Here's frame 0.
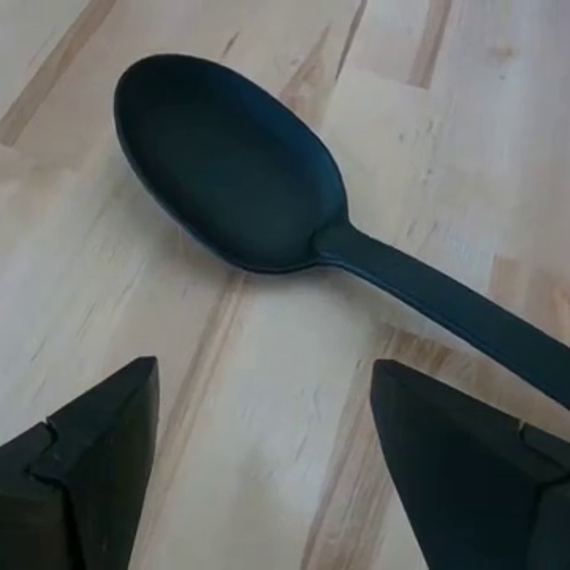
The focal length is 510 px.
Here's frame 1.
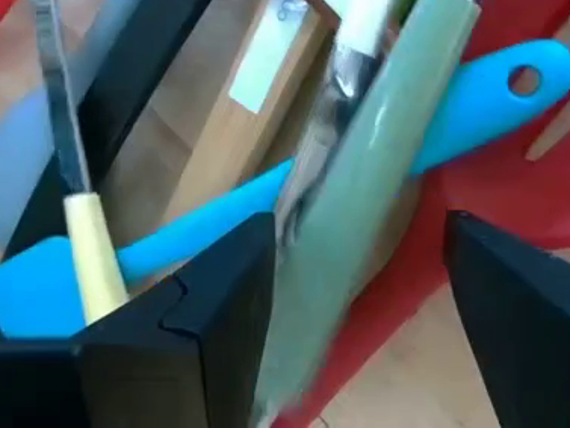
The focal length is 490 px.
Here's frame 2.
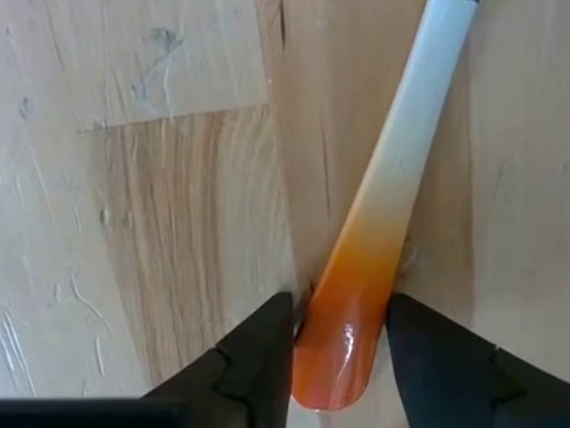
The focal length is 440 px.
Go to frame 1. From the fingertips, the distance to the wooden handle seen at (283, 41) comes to six centimetres.
